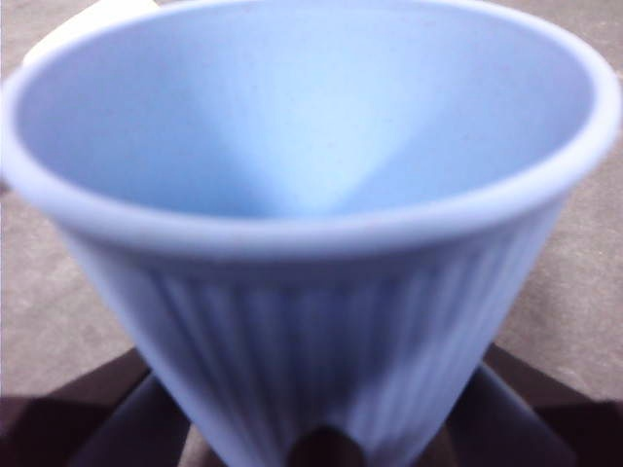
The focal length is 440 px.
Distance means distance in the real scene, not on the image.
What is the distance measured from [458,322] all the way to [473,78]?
4.7 centimetres

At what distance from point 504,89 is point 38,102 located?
0.074 meters

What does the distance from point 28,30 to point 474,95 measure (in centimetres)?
42.8

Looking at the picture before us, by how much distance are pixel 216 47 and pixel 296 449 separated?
8.1 cm

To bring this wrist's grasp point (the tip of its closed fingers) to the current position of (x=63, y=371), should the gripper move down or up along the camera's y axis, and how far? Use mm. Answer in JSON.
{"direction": "down", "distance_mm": 21}

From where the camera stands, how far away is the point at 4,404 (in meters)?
0.068

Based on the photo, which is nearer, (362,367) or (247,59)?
(362,367)

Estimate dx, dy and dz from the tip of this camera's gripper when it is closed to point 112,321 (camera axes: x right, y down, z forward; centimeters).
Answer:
(-7.6, 0.7, 2.9)

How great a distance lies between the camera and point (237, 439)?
60 mm

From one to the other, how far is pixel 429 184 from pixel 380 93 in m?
0.022

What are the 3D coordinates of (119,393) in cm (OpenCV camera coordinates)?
(-3.3, 2.7, 7.3)

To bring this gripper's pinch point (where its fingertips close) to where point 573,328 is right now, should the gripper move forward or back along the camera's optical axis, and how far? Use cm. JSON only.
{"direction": "forward", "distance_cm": 1.9}

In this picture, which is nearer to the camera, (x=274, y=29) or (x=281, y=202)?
(x=274, y=29)

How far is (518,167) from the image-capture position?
6.9 centimetres

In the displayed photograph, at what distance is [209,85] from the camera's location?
0.097 m

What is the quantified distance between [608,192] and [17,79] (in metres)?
0.223

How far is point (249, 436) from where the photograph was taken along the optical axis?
70 millimetres

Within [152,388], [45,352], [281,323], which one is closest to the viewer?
[281,323]

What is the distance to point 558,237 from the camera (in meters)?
0.182

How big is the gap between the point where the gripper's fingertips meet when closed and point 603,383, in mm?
92

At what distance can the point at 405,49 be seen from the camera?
0.286 ft

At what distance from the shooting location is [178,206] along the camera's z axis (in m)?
0.100

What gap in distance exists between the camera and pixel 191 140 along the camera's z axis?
3.88 inches

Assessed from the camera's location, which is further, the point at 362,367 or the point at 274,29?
the point at 274,29

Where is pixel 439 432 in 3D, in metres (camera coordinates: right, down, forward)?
(0.015, 0.025, 0.054)

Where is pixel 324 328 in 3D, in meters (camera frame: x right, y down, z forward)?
(0.001, 0.011, 0.049)

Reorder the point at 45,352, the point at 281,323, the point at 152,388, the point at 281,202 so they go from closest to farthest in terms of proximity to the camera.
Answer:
the point at 281,323 → the point at 152,388 → the point at 281,202 → the point at 45,352
